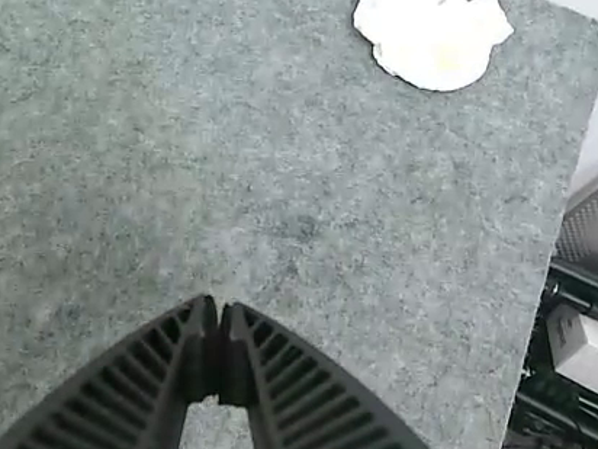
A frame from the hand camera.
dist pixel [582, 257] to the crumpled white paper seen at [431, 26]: 88.7 centimeters
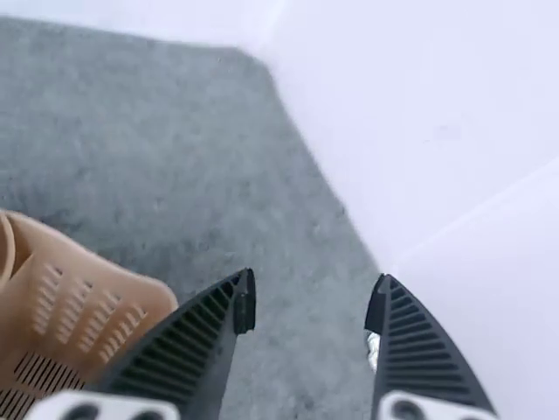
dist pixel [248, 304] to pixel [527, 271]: 42.1 centimeters
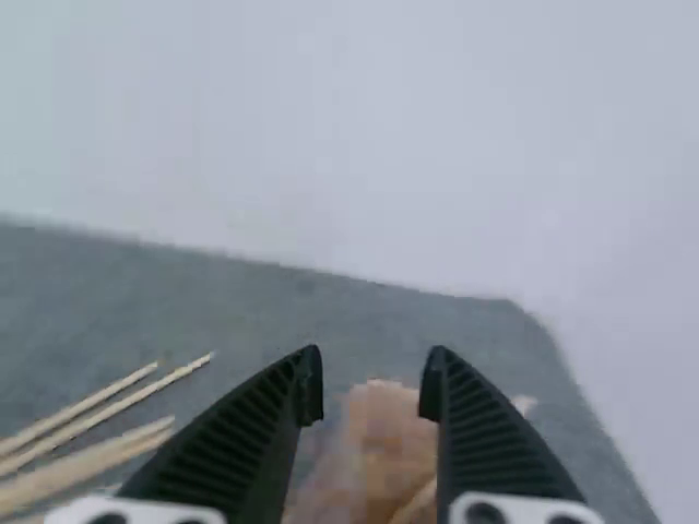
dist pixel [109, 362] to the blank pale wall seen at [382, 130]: 30.1 centimeters
